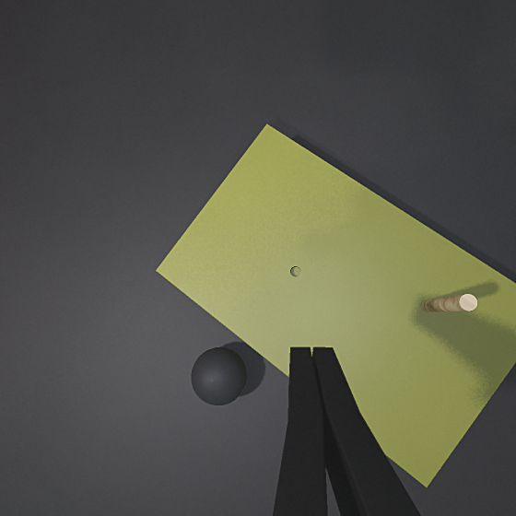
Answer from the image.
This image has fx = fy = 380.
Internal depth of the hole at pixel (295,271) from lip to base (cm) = 0.4
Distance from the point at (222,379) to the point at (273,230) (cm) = 10.4
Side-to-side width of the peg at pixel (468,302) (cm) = 0.8
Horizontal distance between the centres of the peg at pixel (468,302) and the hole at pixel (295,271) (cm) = 8.4
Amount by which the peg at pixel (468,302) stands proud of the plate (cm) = 6.5
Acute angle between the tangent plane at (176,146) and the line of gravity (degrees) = 90
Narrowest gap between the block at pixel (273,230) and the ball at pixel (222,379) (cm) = 1.4
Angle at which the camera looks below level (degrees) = 78
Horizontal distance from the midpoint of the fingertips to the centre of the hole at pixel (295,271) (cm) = 4.6
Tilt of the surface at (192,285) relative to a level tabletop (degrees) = 0
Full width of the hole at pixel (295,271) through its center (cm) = 0.7
